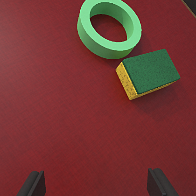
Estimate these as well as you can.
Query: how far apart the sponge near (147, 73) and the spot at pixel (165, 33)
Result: 144 mm
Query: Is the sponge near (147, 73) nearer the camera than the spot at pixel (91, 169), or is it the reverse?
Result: the spot at pixel (91, 169)
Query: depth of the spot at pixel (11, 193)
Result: 170 mm
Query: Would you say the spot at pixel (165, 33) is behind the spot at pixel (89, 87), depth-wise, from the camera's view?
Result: yep
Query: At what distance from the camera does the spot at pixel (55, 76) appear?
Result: 233 mm
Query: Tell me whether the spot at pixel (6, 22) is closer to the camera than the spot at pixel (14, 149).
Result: nope
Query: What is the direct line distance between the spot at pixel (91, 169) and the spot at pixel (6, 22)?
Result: 239 mm
